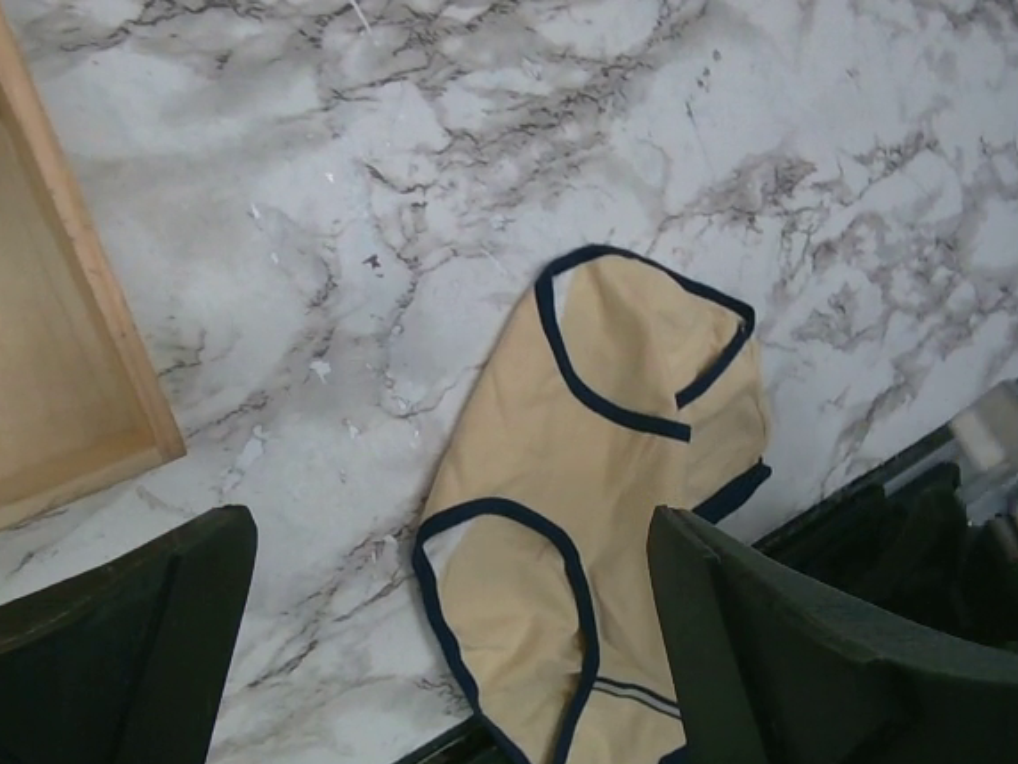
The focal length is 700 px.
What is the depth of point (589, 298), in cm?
33.4
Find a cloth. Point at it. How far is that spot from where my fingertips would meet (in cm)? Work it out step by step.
Where the fingertips would meet: at (449, 524), depth ≈ 14.9 cm
Cloth: at (614, 405), depth ≈ 34.5 cm
Forward = object depth − fingertip depth = 34.5 − 14.9 = 19.6 cm
Right of the fingertips ≈ 7.3 cm
Down from the fingertips ≈ -3.4 cm
Straight-line distance = √(forward² + right² + down²) = √(19.6² + 7.3² + (-3.4)²) = 21.2 cm
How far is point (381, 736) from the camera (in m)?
0.303
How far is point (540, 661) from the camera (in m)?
0.345
